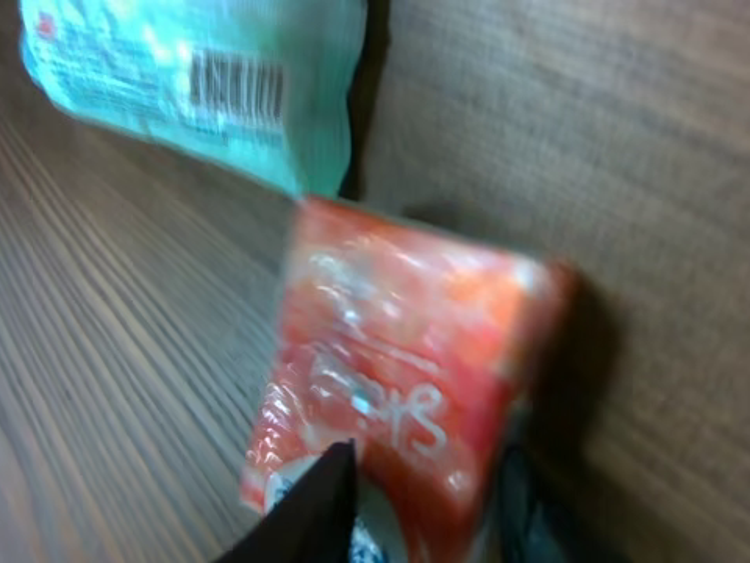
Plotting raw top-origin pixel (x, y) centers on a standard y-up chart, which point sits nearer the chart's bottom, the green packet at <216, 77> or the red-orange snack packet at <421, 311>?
The green packet
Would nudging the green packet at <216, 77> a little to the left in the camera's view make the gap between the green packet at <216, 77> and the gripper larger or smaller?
Larger
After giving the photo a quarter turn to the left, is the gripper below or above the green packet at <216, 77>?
Above
